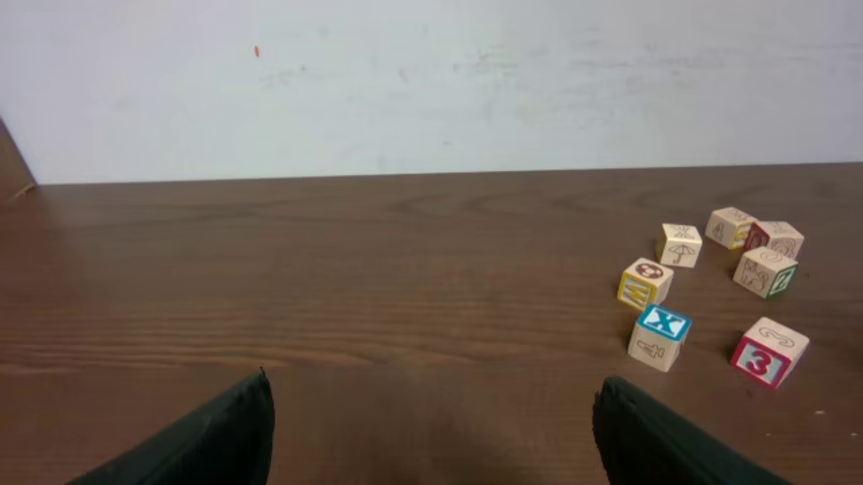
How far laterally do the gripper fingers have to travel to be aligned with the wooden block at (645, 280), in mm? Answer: 166 millimetres right.
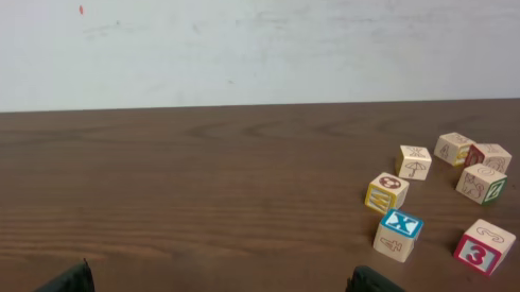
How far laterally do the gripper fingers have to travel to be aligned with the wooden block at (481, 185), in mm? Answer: 274 millimetres right.
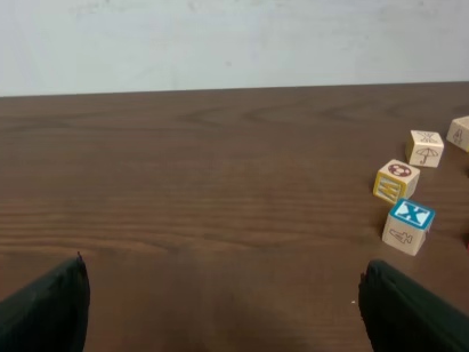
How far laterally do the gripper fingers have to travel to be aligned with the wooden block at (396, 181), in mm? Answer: 161 millimetres right.
